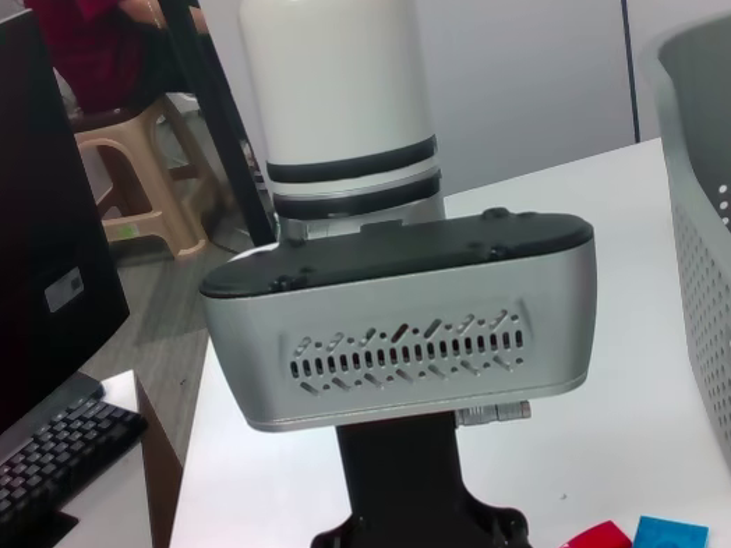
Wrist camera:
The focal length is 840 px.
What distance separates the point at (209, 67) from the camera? The range from the camera to the point at (209, 67) is 118.6 centimeters.
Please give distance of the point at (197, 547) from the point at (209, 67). The point at (197, 547) and the point at (209, 67) sit about 83.2 centimeters from each other.
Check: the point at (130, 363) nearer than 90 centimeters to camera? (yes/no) No.
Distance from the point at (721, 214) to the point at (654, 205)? The distance of the point at (654, 205) from the point at (721, 214) is about 18.6 centimeters.
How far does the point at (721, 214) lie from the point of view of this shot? The picture puts the point at (721, 214) at a depth of 47.8 centimeters.
